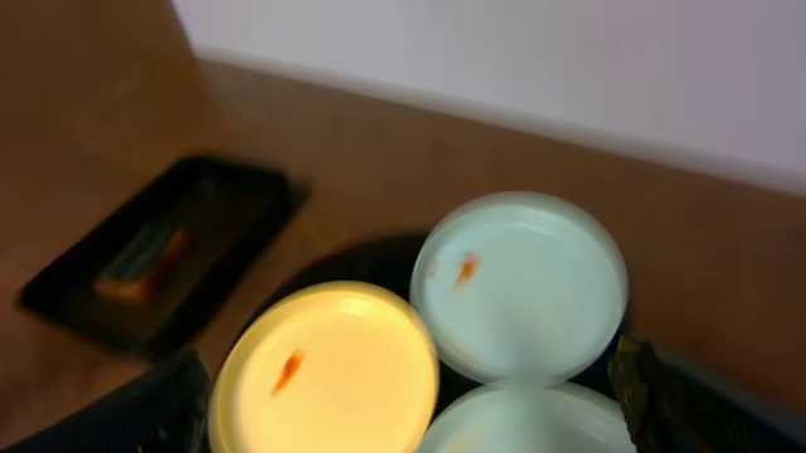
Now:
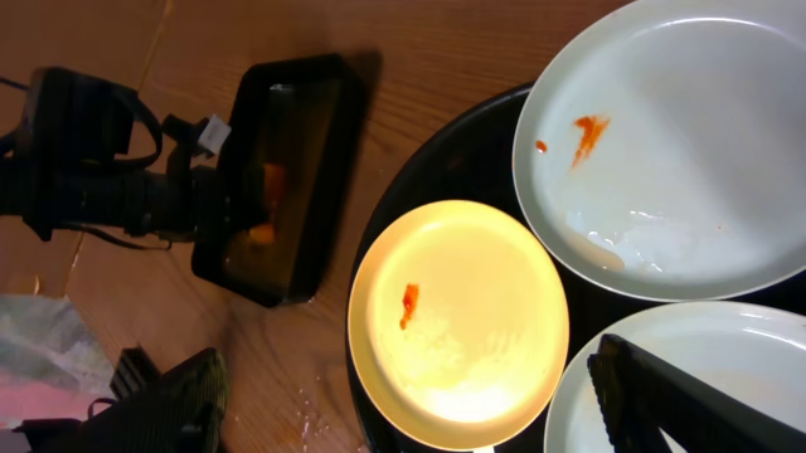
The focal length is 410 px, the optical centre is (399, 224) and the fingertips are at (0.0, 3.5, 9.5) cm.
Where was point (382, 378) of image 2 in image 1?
[234, 443]
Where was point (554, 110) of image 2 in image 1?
[445, 251]
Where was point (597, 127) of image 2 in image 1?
[471, 269]
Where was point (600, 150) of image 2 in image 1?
[472, 284]
